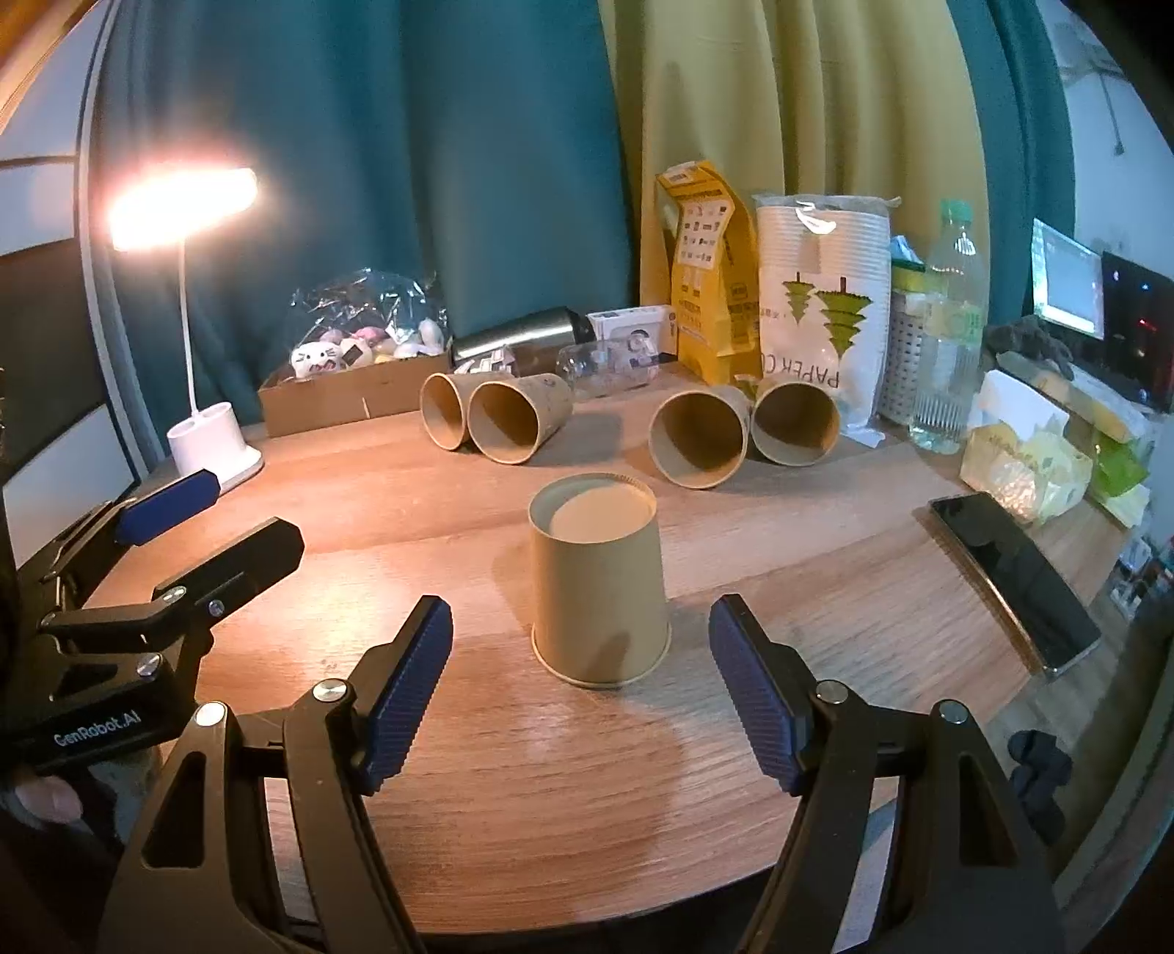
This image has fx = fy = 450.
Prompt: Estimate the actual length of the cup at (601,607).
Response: roughly 9.8cm

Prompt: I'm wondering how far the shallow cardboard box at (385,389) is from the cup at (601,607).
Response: roughly 43.4cm

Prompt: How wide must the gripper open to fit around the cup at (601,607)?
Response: roughly 5.3cm

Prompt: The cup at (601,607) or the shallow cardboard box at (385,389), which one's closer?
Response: the cup

